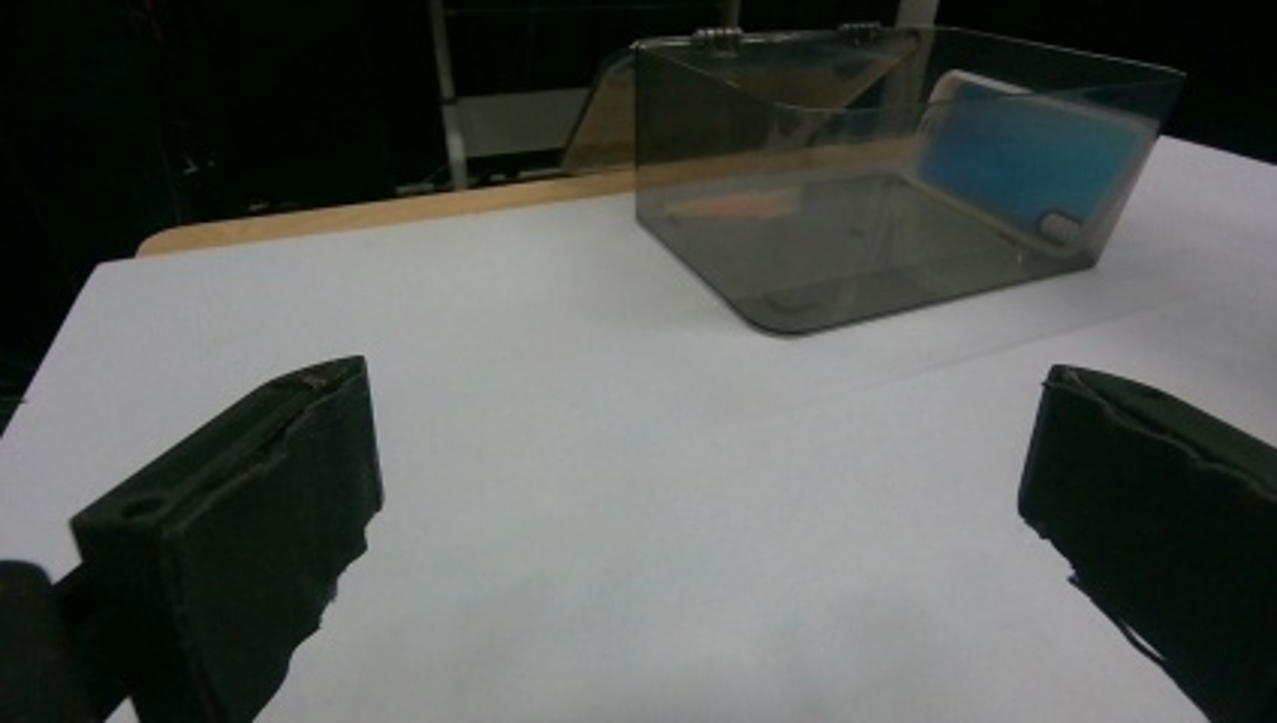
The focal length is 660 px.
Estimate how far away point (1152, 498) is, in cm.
7.1
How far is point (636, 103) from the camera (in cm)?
36.0
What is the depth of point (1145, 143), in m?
0.317
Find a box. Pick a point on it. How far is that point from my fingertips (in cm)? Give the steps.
Where the fingertips would meet: pixel (694, 405), depth ≈ 11.4 cm
Box: pixel (889, 170), depth ≈ 26.0 cm
Ahead = object depth − fingertip depth = 26.0 − 11.4 = 14.6 cm
Right of the fingertips ≈ 9.1 cm
Down from the fingertips ≈ -8.4 cm
Straight-line distance = √(ahead² + right² + down²) = √(14.6² + 9.1² + (-8.4)²) = 19.1 cm
